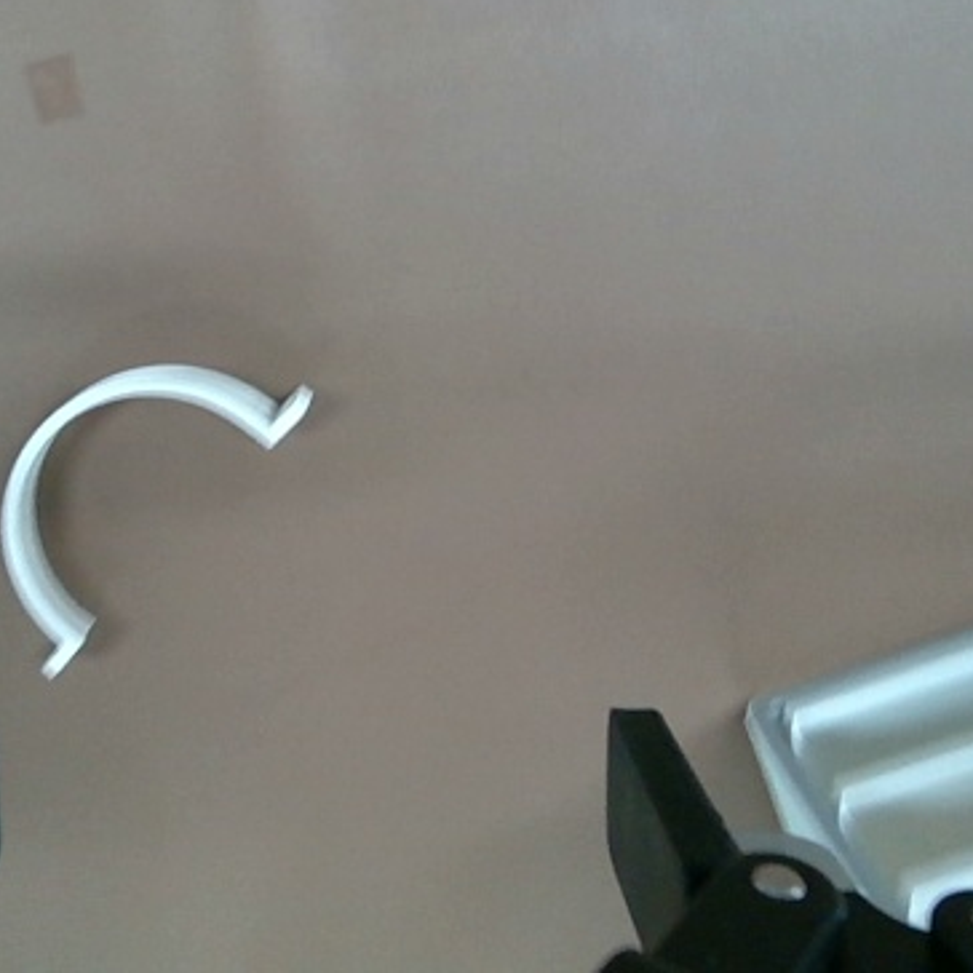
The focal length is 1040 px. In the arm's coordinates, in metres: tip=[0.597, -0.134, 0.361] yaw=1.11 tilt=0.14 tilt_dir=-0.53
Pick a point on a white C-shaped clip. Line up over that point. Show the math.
White C-shaped clip: pixel (247, 410)
Spot straight below the gripper: (357, 302)
Offset right in the image ≈ -0.056 m
Offset up in the image ≈ -0.050 m
Image right, in the arm's axes = (cos(yaw), sin(yaw)) = (cos(1.11), sin(1.11)) = (0.445, 0.896)
Image up, in the arm's axes = (-sin(yaw), cos(yaw)) = (-0.896, 0.445)
Move = offset right · image right + offset up · image up = -0.056 · (0.445, 0.896) + (-0.050) · (-0.896, 0.445) = (0.020, -0.072) m
Target = tip + move = (0.597, -0.134) + (0.020, -0.072) = (0.617, -0.206) m
Length of the move = √(0.020² + (-0.072)²) = 0.075 m
Lined up before moving (within 0.02 m)? 0.075 ≥ 0.02, so no
